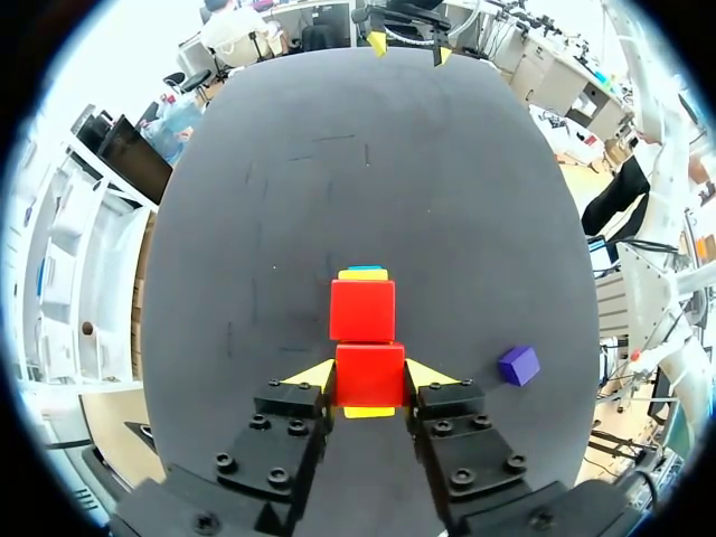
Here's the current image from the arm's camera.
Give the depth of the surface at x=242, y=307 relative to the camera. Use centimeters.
Maybe 22.9 cm.
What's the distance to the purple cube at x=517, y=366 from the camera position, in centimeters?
I'd say 18.5 cm.
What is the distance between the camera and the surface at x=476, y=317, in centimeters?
Estimated at 22.7 cm.
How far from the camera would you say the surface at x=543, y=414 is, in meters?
About 0.194 m.
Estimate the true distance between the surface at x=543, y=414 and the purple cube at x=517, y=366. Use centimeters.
approx 11.2 cm
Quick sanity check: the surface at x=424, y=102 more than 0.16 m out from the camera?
yes
